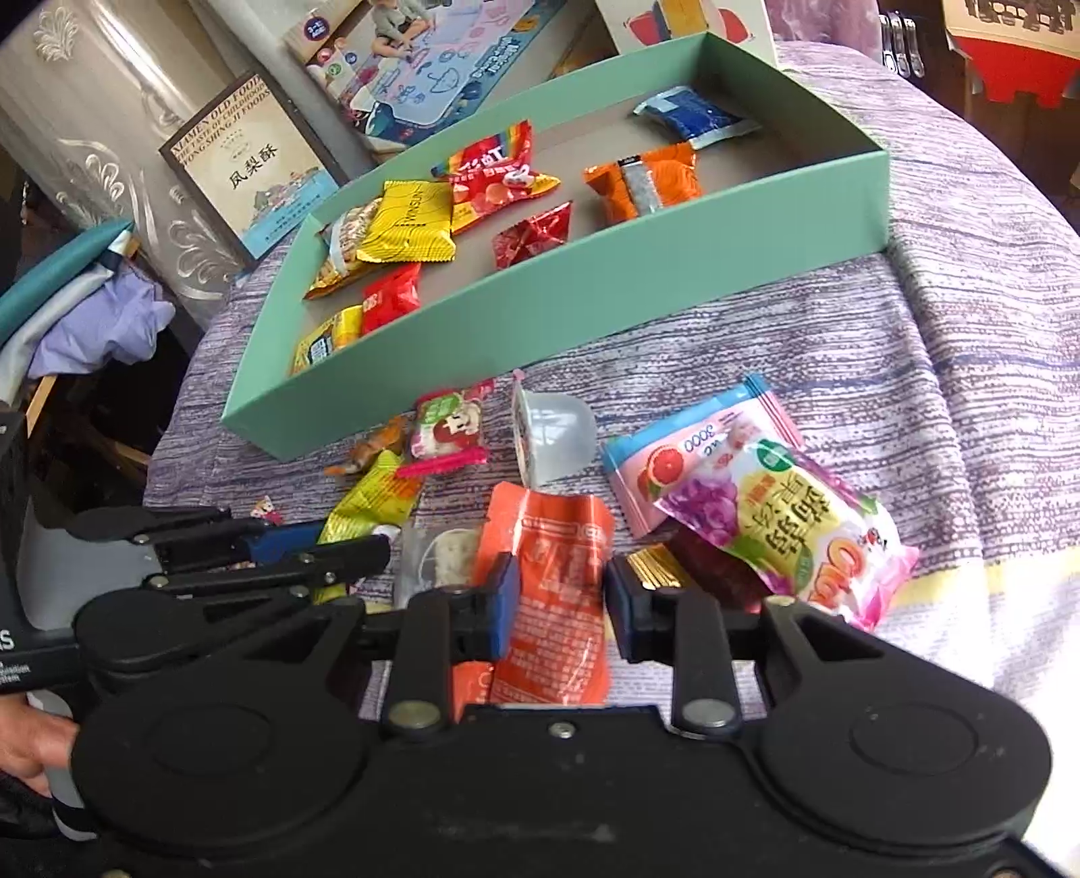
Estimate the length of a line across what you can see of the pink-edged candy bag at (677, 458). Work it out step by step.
Actual size ≈ 7.3 cm
Edge pixels: (616, 494), (778, 400)
Apparent size = √((778 − 616)² + (494 − 400)²) = 187 px
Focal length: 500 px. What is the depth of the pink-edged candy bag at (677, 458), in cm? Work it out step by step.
Distance from the camera = focal length × actual size / apparent size = 500 × 7.3 / 187 = 19.5 cm
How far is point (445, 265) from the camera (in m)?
0.321
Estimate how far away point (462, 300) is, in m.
0.207
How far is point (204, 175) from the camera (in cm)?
42.7
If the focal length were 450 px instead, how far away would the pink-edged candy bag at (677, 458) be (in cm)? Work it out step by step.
Distance from the camera = focal length × actual size / apparent size = 450 × 7.3 / 187 = 17.6 cm
